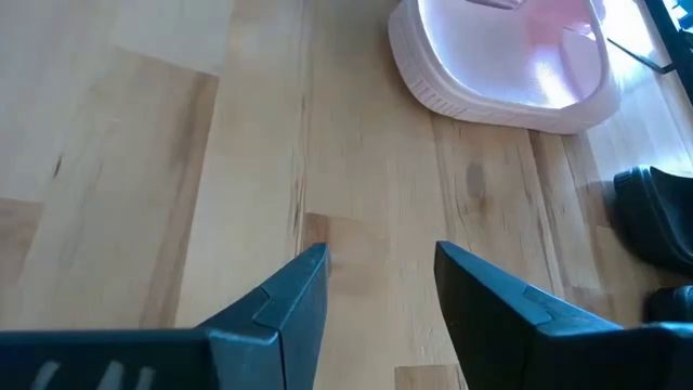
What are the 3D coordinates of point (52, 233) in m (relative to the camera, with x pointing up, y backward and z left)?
(-0.012, -0.110, 0.095)

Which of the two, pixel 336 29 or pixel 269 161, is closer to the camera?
pixel 269 161

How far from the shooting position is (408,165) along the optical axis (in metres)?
0.194

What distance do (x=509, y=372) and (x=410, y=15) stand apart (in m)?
0.189

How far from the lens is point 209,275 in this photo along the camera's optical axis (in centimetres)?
12.7

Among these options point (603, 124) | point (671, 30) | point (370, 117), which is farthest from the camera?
point (671, 30)

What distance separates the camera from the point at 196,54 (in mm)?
154

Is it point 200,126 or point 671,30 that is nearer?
point 200,126

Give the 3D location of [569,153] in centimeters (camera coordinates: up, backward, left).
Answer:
(3.5, -28.6, -17.9)

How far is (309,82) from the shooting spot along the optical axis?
0.591 ft

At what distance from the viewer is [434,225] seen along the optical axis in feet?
0.618

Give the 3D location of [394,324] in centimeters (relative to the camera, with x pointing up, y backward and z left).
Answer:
(-5.8, -15.7, -1.9)

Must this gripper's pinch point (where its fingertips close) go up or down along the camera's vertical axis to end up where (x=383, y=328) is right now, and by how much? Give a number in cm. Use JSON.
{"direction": "down", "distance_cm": 4.0}

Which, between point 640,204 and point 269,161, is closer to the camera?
point 269,161

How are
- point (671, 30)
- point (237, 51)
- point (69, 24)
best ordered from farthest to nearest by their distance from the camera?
1. point (671, 30)
2. point (237, 51)
3. point (69, 24)

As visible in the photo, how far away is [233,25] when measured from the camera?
0.169m

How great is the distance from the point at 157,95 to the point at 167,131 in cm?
1.6

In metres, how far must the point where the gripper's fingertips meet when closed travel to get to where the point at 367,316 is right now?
0.055

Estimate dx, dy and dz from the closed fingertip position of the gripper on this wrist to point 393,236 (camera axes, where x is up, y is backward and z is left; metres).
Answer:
(-0.002, -0.064, -0.010)

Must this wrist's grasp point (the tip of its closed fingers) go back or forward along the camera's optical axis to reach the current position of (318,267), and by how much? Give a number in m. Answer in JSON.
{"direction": "back", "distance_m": 0.024}

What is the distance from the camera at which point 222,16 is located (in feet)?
0.550

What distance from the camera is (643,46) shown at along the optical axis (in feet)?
1.619

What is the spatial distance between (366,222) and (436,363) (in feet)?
0.238

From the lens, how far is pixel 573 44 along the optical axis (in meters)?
0.296

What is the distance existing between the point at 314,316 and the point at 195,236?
2.74 inches

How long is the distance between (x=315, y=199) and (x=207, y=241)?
0.162ft
